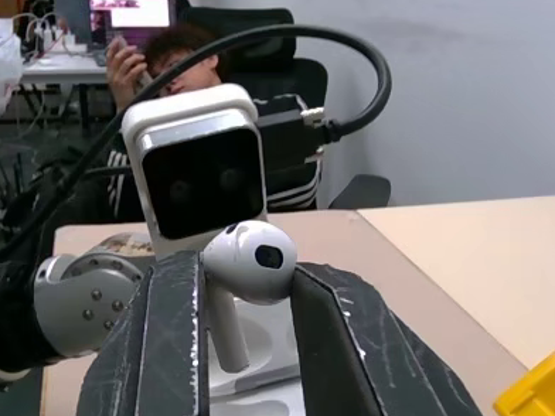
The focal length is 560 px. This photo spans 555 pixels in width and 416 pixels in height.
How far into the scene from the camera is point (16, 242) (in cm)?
26.7

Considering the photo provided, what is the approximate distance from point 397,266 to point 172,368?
0.586m

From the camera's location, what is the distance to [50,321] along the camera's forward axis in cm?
27.0

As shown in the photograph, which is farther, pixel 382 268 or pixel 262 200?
pixel 382 268

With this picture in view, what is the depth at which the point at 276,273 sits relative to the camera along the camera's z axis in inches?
3.91

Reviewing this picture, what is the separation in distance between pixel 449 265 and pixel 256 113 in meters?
0.491

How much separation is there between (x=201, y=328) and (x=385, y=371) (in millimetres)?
23

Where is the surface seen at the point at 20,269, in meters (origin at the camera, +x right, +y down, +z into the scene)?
(-0.134, 0.032, 0.279)

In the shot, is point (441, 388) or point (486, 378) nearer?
point (441, 388)

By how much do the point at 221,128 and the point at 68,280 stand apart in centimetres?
13.5

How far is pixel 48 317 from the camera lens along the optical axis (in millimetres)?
270

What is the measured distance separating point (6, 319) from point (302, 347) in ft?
0.777

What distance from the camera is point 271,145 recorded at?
206mm

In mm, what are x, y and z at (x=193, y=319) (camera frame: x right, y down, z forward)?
(-11, 14, 71)

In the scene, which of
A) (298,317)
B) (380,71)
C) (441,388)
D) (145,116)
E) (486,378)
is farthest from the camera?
(486,378)

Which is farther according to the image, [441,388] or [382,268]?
[382,268]

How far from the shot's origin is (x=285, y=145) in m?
0.208

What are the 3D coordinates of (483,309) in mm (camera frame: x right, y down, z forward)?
(195, 97, 556)

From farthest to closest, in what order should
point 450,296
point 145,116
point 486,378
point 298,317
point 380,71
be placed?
1. point 450,296
2. point 486,378
3. point 380,71
4. point 145,116
5. point 298,317

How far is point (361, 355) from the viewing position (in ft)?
0.223

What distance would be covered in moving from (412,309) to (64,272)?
0.367 m

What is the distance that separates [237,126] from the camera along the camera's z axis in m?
0.184

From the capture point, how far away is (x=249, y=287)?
0.326ft
